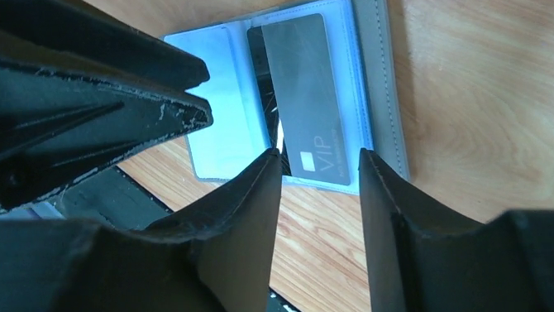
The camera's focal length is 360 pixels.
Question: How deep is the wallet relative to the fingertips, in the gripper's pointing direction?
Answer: 0.044m

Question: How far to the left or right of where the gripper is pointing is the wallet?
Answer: left: 0.005m

